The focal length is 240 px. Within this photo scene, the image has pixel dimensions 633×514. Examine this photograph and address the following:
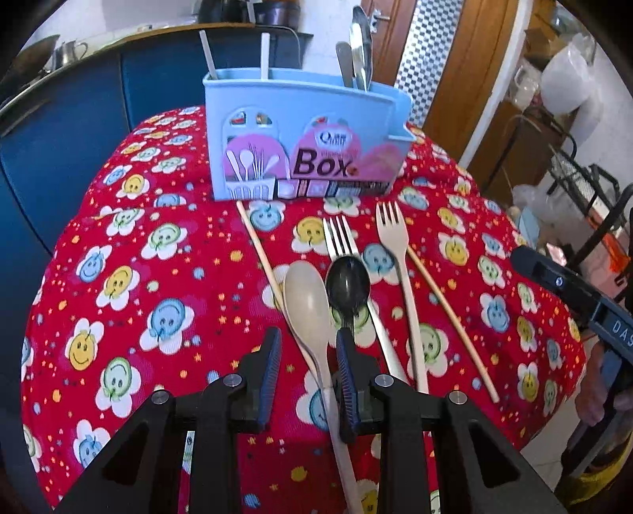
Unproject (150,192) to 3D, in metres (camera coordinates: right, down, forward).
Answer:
(-0.173, -0.084, 0.212)

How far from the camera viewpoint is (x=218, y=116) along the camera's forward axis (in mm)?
141

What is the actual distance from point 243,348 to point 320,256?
0.283 feet

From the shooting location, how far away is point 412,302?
0.519 ft

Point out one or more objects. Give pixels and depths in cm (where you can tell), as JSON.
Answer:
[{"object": "chopstick", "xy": [259, 249], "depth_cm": 17.0}, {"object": "metal spoon", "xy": [362, 44]}, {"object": "red flowered cloth", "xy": [158, 277], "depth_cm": 15.1}, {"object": "metal fork", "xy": [338, 239], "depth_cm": 19.1}, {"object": "beige spoon", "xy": [311, 312], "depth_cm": 14.5}, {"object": "light blue utensil box", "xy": [305, 135], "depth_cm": 16.7}]

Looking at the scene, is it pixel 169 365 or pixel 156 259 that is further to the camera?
pixel 156 259

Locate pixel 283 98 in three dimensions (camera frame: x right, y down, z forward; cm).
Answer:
(-1.9, -12.0, 13.8)

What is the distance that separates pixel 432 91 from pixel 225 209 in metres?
1.535

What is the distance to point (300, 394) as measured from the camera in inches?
4.84

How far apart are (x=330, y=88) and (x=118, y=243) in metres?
0.208

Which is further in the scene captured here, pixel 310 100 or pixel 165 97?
pixel 165 97

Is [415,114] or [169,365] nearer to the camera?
[169,365]

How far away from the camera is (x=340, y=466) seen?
3.79 inches

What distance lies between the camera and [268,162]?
179 millimetres

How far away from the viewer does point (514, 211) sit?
425 millimetres

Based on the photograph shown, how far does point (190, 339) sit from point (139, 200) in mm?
172

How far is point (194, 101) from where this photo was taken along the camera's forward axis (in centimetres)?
63.6

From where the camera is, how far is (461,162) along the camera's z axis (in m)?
1.266
